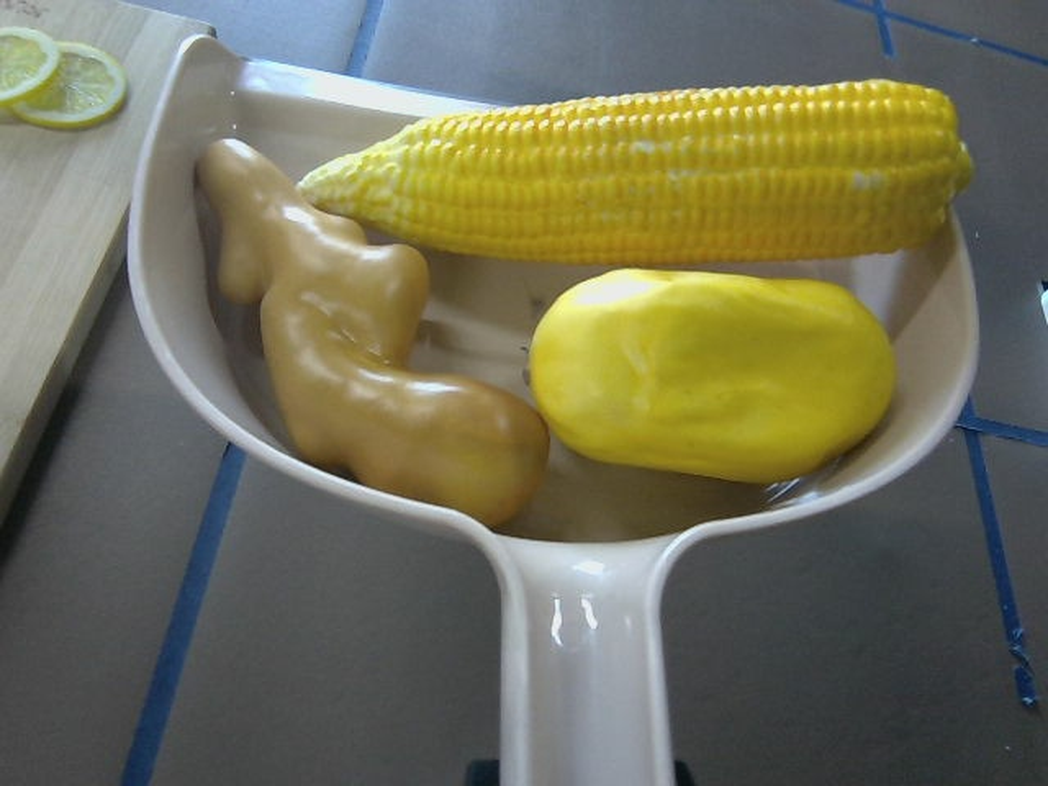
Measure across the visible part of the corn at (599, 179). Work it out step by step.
Real size ≈ 18.2 cm
Opposite edges: (304, 193), (969, 163)
Size in pixels = √((969 - 304)² + (193 - 163)²) = 666 px
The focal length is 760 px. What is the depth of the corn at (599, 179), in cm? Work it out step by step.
Depth = focal length × real size / size in pixels = 760 × 18.2 / 666 = 20.8 cm
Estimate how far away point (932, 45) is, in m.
0.632
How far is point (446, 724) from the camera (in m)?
0.308
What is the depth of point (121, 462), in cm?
32.7
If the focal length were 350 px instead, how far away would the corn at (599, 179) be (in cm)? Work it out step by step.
Depth = focal length × real size / size in pixels = 350 × 18.2 / 666 = 9.6 cm
